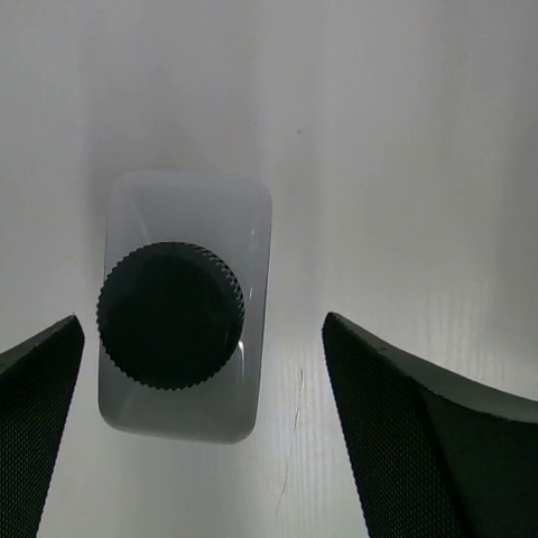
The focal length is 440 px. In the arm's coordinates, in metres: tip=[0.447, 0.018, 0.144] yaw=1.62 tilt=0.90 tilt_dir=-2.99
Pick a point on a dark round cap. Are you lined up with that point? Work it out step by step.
Dark round cap: pixel (172, 305)
Where the gripper would land if lowered straight down: (201, 324)
Gap right in the image ≈ -0.001 m
Gap up in the image ≈ 0.010 m
Image right, in the arm's axes = (cos(yaw), sin(yaw)) = (cos(1.62), sin(1.62)) = (-0.049, 0.999)
Image up, in the arm's axes = (-sin(yaw), cos(yaw)) = (-0.999, -0.049)
Move = gap right × image right + gap up × image up = -0.001 × (-0.049, 0.999) + 0.010 × (-0.999, -0.049) = (-0.010, -0.001) m
Goal = tip + move = (0.447, 0.018) + (-0.010, -0.001) = (0.437, 0.017) m
Distance to move = √((-0.010)² + (-0.001)²) = 0.010 m
Lined up (within 0.02 m)? 0.010 < 0.02, so yes
